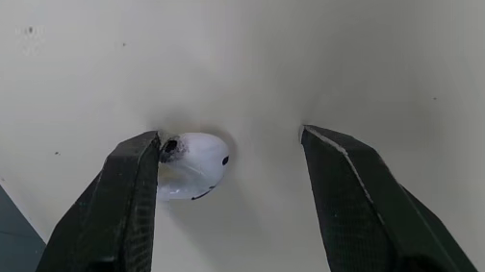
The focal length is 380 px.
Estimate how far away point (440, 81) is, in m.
0.095
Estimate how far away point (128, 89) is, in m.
0.105
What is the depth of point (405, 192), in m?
0.067
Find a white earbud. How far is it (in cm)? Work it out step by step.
Position in the image: (194, 159)
Edge pixels: (192, 133), (192, 199)
Size in pixels = 199 − 133 = 66 px
Physical size ≈ 1.9 cm
Distance = focal length × physical size / size in pixels = 380 × 1.9 / 66 = 10.9 cm
